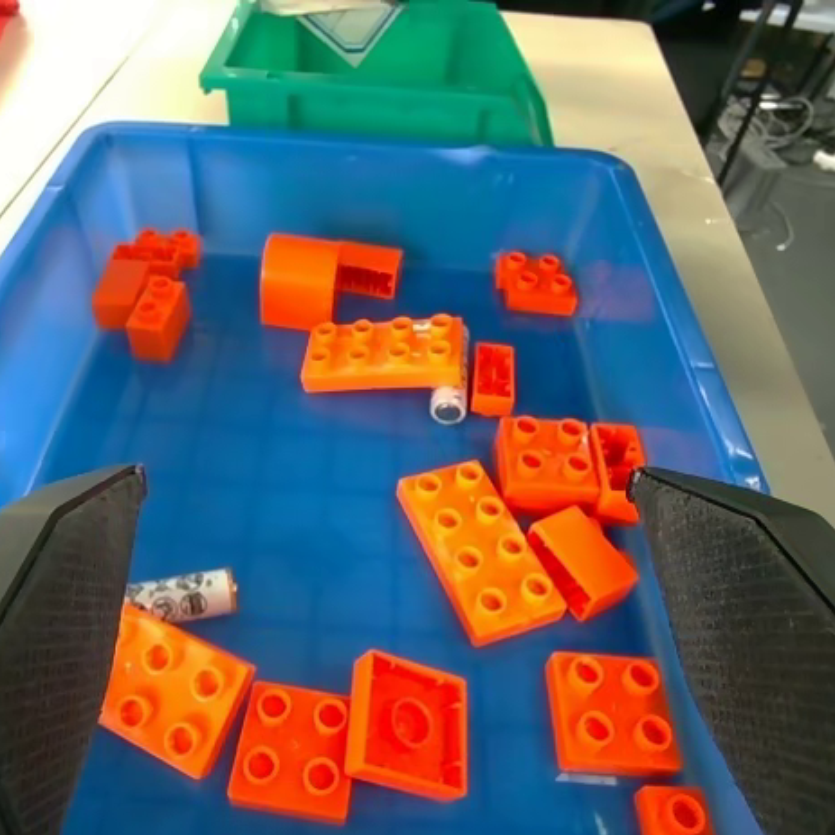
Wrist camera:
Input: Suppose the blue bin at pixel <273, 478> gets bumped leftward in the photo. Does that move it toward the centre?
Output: no
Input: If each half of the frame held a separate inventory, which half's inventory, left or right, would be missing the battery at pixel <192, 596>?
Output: right
